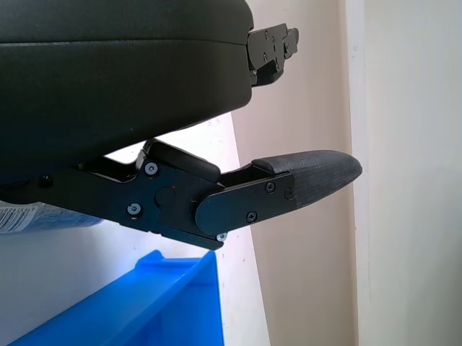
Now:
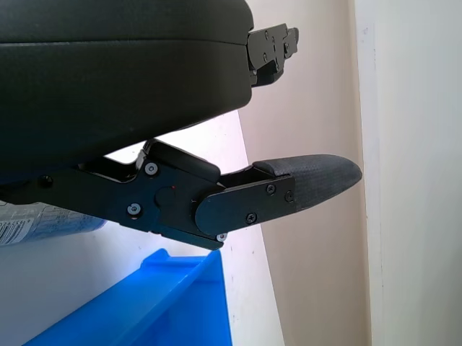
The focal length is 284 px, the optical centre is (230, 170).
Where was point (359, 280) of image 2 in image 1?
[348, 290]
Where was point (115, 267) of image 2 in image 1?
[110, 267]
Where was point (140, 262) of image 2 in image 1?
[134, 262]
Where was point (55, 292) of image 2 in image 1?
[50, 287]
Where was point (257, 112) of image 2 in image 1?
[251, 121]
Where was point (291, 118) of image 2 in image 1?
[285, 128]
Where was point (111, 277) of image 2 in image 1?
[106, 276]
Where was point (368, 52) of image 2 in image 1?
[359, 67]
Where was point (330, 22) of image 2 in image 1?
[323, 38]
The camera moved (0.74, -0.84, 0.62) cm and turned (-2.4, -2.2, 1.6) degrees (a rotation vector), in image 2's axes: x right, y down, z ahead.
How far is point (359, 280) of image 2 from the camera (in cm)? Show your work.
In image 1: (348, 290)
Lens distortion: small
Without the rotation = (348, 290) rotated by (2.4, 2.2, -1.6) degrees = (362, 275)
Disparity in y = 275 - 280 = -5 px, too small to triangulate
Estimated depth ≈ 60.8 cm
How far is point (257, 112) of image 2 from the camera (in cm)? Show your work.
In image 1: (251, 121)
Lens distortion: small
Without the rotation = (251, 121) rotated by (2.4, 2.2, -1.6) degrees = (261, 108)
Disparity in x = 261 - 257 = 4 px, too small to triangulate
Estimated depth ≈ 52.1 cm
